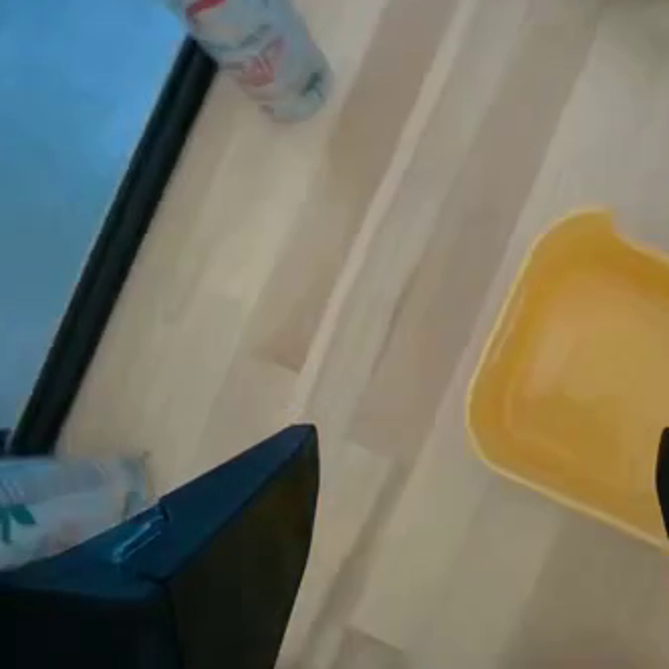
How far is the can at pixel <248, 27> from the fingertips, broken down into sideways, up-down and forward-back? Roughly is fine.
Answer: Expressed in the hand's own frame, the displacement to the can at pixel <248, 27> is 10 cm to the left, 10 cm up and 29 cm forward.
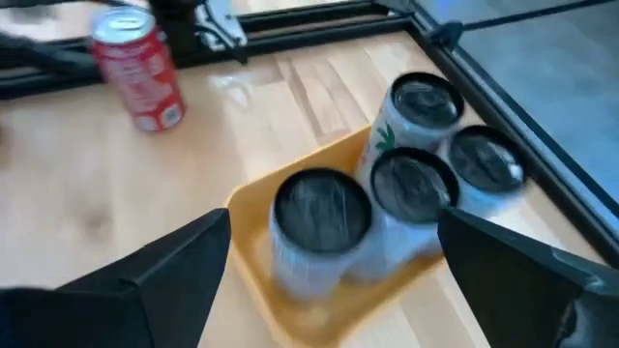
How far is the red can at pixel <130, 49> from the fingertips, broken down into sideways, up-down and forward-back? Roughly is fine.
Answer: Expressed in the hand's own frame, the displacement to the red can at pixel <130, 49> is 17 cm to the left, 6 cm up and 21 cm forward.
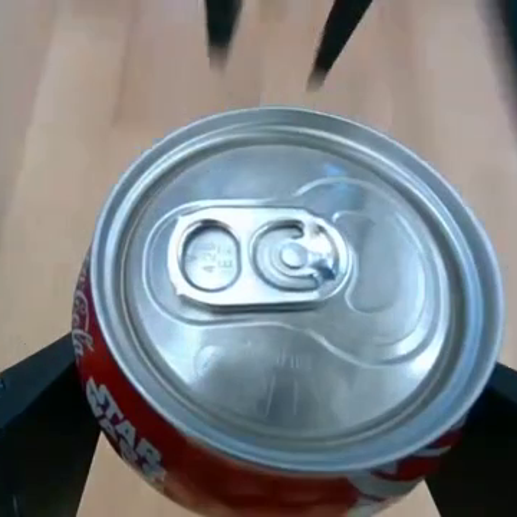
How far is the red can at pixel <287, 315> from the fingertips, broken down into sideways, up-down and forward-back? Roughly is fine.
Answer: Expressed in the hand's own frame, the displacement to the red can at pixel <287, 315> is 0 cm to the right, 3 cm up and 4 cm back.
